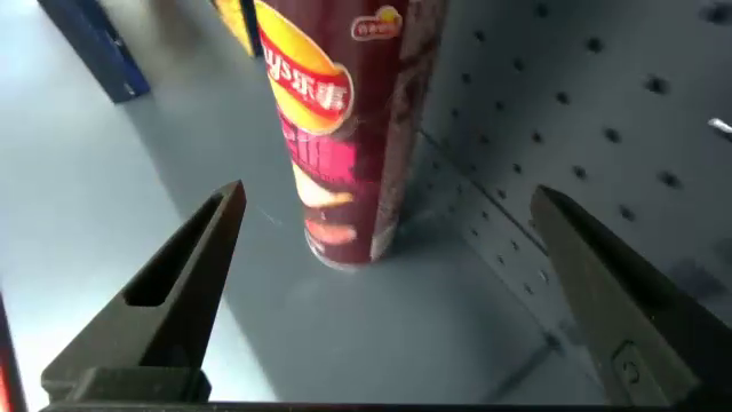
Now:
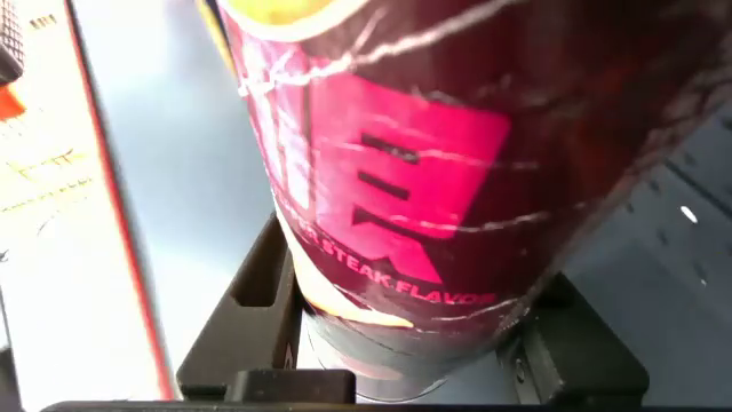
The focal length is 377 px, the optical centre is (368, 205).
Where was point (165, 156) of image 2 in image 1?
[33, 160]
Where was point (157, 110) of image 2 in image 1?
[28, 117]
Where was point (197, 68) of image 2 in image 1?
[74, 77]
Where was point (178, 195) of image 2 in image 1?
[44, 196]
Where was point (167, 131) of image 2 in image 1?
[38, 136]
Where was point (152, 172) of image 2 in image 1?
[18, 175]
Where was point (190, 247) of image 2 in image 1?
[51, 243]
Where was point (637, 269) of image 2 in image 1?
[441, 239]
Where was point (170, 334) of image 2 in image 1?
[23, 323]
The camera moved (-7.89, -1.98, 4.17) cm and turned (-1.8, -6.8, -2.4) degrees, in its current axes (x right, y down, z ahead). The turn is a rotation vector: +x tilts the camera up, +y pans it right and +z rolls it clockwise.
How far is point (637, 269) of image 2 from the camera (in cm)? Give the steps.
Same point in image 1: (441, 239)
Lens distortion: small
Corrected for the turn = (441, 239) rotated by (1.8, 6.8, 2.4) degrees = (487, 232)
Parallax in x = 487 - 637 = -150 px
Pixels from centre = 487 - 368 = 119 px
Depth = (focal length * move right - pixels from centre * move ahead) / parallax = (377 * (-7.89) - 119 * 4.17) / (-150) = (-2974.53 - 496.23) / (-150) = -3470.76 / (-150) = 23.1 cm
